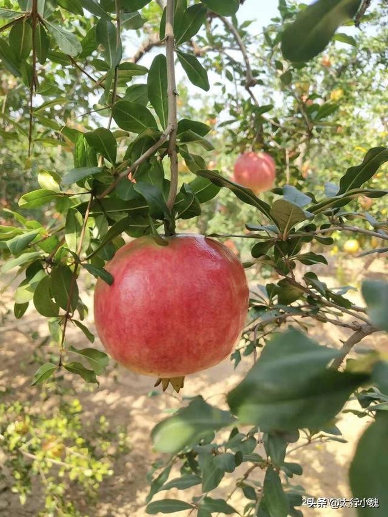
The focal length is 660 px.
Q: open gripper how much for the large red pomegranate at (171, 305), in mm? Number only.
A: 92
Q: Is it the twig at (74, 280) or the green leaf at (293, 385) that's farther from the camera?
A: twig
